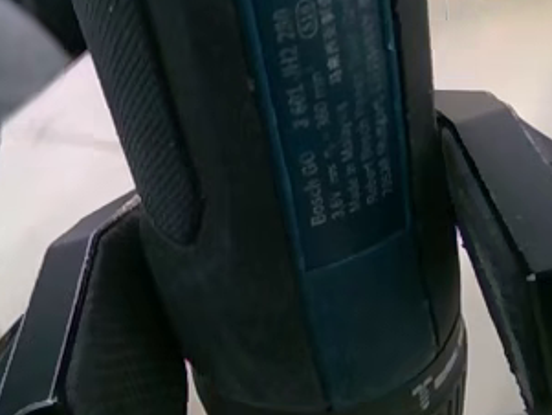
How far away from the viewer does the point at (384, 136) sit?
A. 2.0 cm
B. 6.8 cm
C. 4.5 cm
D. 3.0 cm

B. 6.8 cm

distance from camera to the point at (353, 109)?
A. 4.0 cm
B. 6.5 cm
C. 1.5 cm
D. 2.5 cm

B. 6.5 cm

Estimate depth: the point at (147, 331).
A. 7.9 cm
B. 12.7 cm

A. 7.9 cm

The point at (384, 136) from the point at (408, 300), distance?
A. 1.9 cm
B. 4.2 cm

A. 1.9 cm

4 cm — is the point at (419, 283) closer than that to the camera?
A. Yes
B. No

B. No

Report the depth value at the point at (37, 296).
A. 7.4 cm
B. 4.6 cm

A. 7.4 cm

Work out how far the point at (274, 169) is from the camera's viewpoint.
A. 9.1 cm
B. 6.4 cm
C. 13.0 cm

B. 6.4 cm

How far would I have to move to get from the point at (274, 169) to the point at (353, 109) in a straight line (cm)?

0.9 cm

